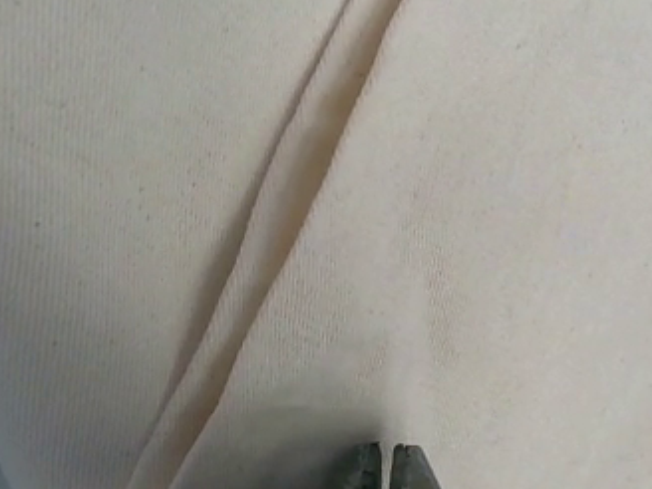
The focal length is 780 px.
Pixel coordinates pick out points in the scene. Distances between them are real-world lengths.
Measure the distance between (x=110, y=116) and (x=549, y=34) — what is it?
9.9 cm

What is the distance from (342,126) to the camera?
0.464 feet

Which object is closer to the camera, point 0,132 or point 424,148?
point 0,132

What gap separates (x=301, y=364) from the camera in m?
0.144

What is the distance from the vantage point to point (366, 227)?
0.484 feet

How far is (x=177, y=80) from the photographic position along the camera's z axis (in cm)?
12.1

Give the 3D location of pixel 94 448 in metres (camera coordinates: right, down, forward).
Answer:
(-0.037, 0.033, 0.129)

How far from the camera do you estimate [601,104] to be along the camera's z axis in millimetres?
189

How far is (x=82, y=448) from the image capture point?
128 mm

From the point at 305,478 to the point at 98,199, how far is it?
7.0 cm

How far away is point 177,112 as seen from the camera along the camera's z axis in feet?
0.402

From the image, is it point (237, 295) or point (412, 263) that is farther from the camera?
point (412, 263)

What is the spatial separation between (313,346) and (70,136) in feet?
0.186

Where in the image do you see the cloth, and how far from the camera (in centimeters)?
[577, 140], 18.7 centimeters

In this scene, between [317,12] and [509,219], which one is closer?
[317,12]

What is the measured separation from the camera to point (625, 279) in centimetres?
22.4

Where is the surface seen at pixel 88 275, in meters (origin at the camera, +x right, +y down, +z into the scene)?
(-0.034, 0.005, 0.119)
